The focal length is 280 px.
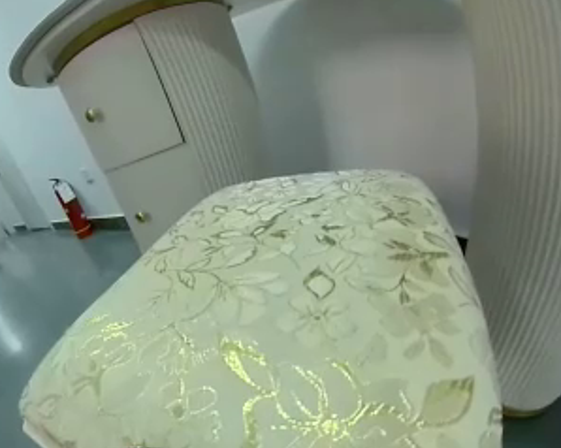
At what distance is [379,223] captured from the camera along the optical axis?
0.695 ft

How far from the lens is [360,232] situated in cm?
20.5

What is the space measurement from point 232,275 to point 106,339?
0.091 metres

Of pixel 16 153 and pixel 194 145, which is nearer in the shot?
pixel 194 145

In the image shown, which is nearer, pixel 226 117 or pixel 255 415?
pixel 255 415

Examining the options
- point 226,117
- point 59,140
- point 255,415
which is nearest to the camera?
point 255,415

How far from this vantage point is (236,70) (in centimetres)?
54.9

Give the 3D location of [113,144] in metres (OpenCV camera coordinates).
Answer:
(-0.295, -0.170, 0.489)

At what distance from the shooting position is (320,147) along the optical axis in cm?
92.6

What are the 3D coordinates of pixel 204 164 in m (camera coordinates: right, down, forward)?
(-0.134, -0.114, 0.537)

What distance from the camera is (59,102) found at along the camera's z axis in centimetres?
133.7

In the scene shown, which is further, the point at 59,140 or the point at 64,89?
the point at 59,140

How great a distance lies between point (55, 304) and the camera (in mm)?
1065

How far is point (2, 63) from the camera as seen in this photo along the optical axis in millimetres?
1299

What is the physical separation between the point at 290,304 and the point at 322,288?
2.0 cm

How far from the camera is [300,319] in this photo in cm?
14.0

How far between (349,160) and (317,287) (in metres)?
0.798

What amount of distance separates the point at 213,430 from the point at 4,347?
1.443 meters

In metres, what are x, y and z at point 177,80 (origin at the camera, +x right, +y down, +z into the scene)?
(-0.152, -0.254, 0.472)

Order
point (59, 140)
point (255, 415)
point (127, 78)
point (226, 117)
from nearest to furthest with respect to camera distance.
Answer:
point (255, 415), point (127, 78), point (226, 117), point (59, 140)

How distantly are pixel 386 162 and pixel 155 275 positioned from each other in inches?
31.43

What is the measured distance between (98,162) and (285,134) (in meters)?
0.585

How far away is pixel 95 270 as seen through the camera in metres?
1.305
